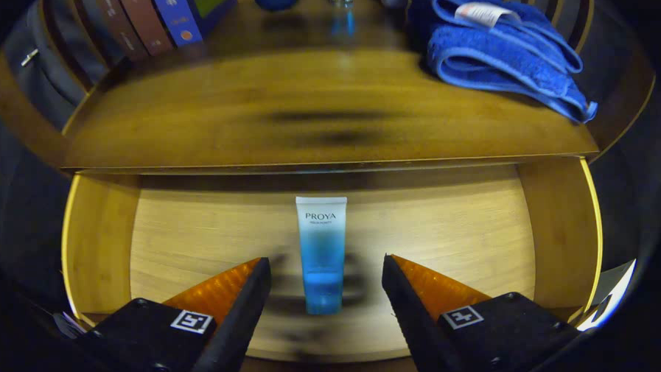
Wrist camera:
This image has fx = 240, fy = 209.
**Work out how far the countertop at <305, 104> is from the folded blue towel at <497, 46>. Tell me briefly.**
Straight line: 14.9 cm.

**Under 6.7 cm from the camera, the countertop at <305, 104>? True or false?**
False

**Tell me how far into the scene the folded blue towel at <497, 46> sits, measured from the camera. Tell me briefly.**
Approximately 11.0 cm.

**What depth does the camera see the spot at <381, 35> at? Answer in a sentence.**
It's roughly 18.5 cm from the lens.

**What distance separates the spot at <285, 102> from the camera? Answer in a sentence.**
I'd say 14.8 cm.

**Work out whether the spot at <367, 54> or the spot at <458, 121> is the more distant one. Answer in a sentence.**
My answer is the spot at <367, 54>.

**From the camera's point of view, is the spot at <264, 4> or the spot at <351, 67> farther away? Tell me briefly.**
Probably the spot at <264, 4>.

